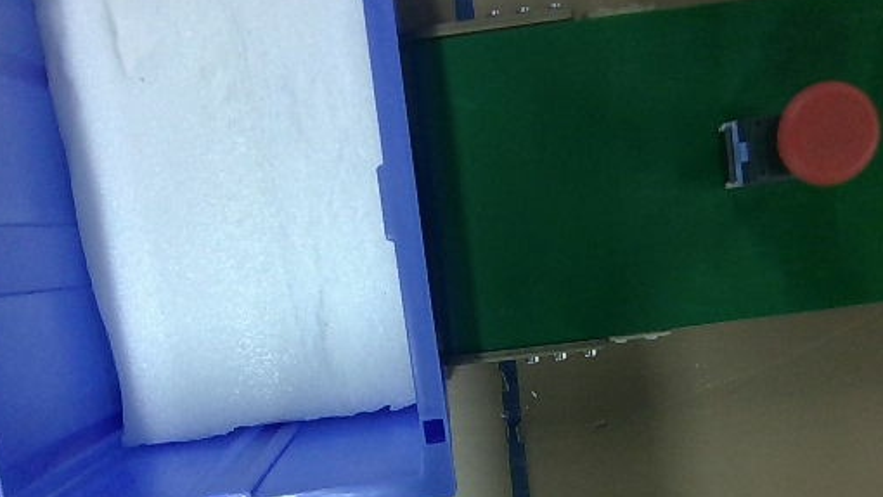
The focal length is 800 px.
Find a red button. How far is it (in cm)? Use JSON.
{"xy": [828, 134], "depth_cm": 32.6}
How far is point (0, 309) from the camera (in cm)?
35.3
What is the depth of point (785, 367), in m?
0.464
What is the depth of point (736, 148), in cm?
36.5
